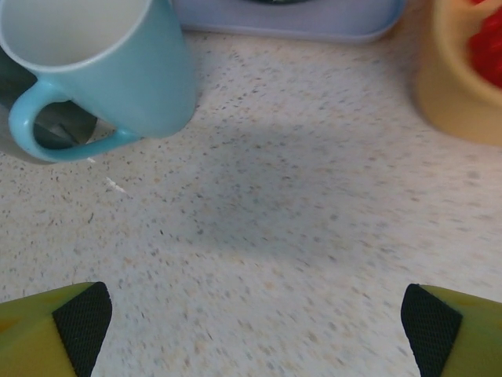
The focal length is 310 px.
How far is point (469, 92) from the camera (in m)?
0.152
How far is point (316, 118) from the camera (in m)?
0.224
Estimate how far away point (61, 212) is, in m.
0.232
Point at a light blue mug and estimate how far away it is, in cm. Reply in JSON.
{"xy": [110, 63], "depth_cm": 14.0}
